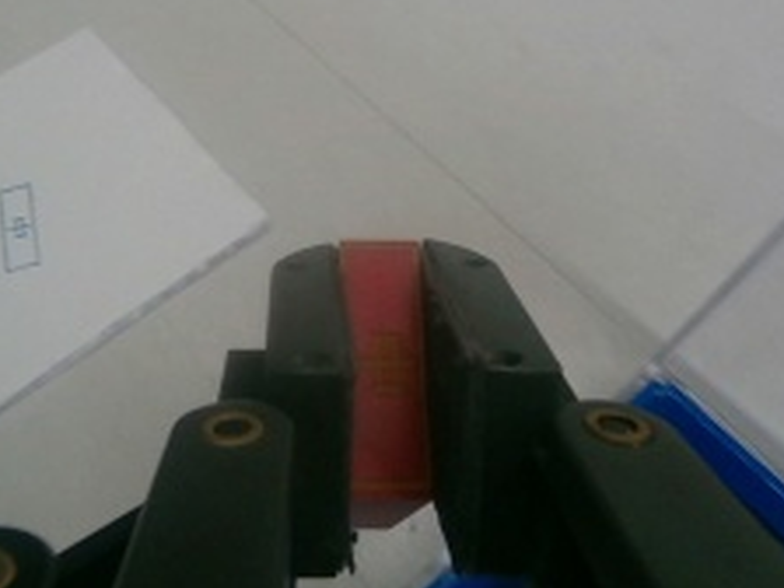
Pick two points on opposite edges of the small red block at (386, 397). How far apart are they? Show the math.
Real size ≈ 4.0 cm
Endpoints: (380, 241), (391, 521)
Size in pixels = √((391 - 380)² + (521 - 241)²) = 280 px
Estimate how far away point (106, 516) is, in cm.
17.9
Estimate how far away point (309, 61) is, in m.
0.249
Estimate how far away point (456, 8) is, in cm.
25.7
